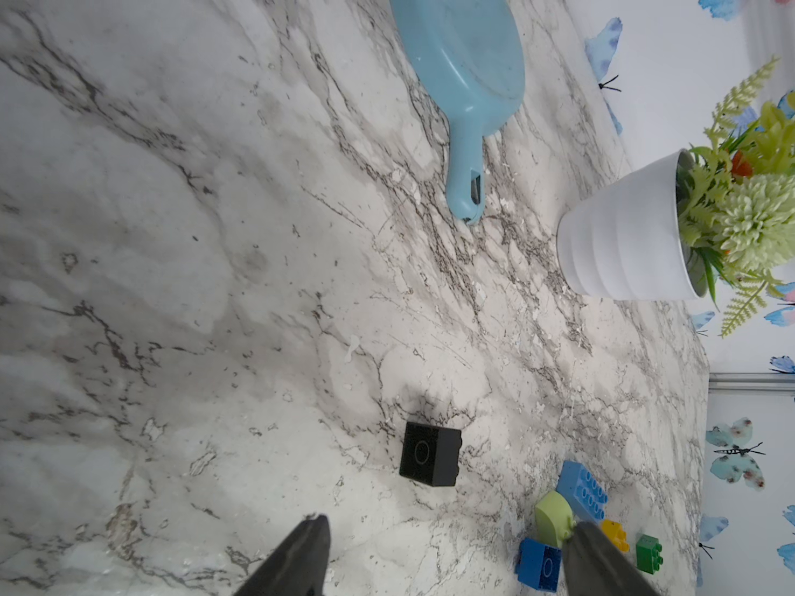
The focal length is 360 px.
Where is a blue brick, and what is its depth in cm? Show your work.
Position in the image: (580, 490)
Edge pixels: (562, 468), (603, 519)
Apparent size = √((603 − 562)² + (519 − 468)²) = 65 px
Actual size ≈ 6.7 cm
Depth = focal length × actual size ÷ apparent size = 360 × 6.7 ÷ 65 = 37.1 cm
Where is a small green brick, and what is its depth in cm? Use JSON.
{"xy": [649, 548], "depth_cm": 48.3}
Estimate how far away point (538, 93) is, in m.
0.379
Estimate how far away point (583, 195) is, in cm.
44.0
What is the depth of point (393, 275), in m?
0.238
